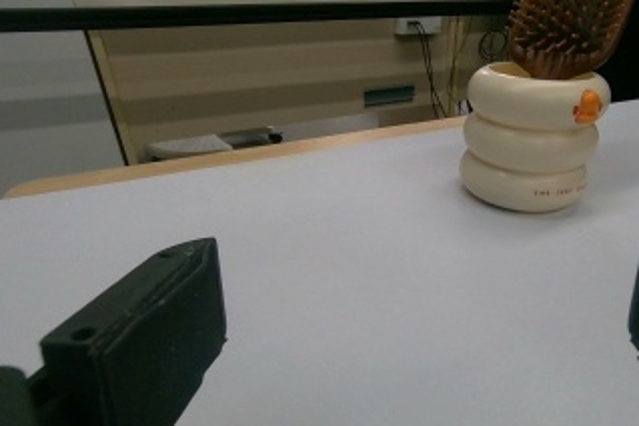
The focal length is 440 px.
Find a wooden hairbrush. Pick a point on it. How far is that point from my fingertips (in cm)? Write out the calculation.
Where the fingertips would meet: pixel (418, 252), depth ~ 11.2 cm
Wooden hairbrush: pixel (567, 21), depth ~ 31.6 cm
Forward = object depth - fingertip depth = 31.6 - 11.2 = 20.4 cm
Right of the fingertips ~ 12.9 cm
Down from the fingertips ~ -15.8 cm
Total distance = sqrt(forward**2 + right**2 + down**2) = sqrt(20.4**2 + 12.9**2 + (-15.8)**2) = 28.8 cm
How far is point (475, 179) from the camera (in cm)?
34.4
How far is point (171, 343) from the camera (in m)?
0.070
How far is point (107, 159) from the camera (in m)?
1.258
